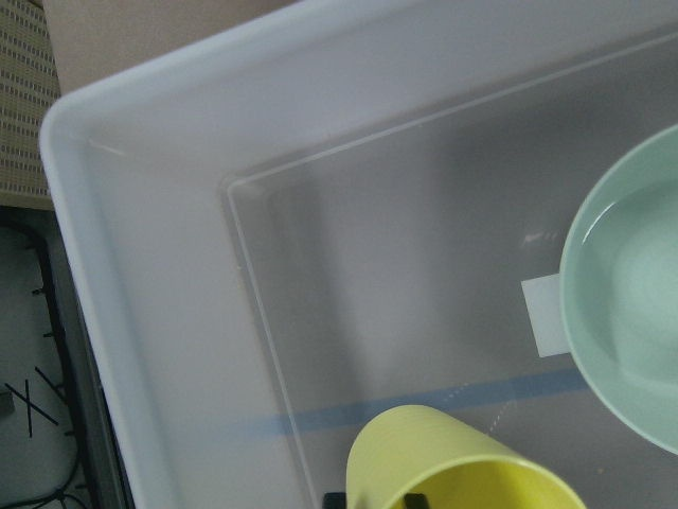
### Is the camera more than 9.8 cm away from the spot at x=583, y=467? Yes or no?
Yes.

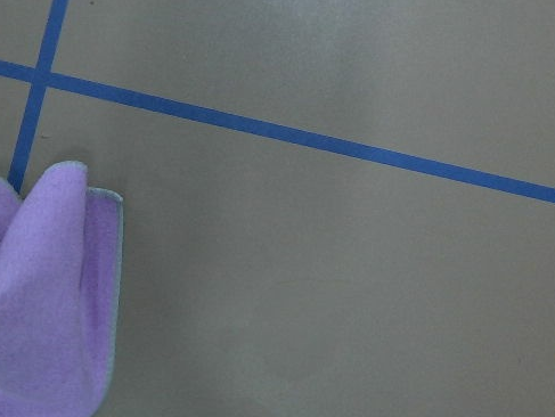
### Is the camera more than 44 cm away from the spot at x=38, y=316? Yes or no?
No.

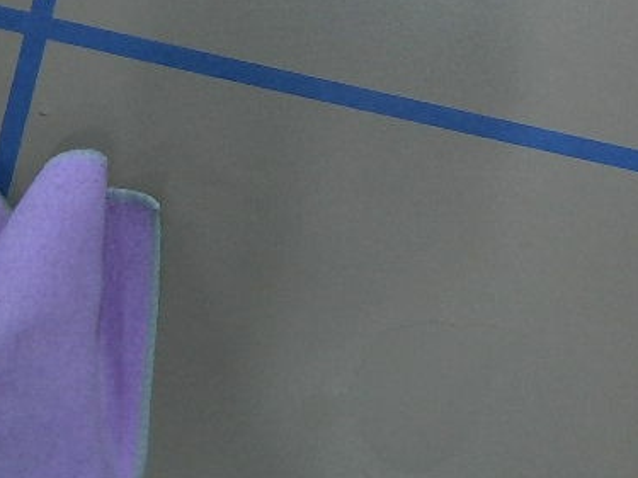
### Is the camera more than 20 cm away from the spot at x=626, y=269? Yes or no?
Yes.

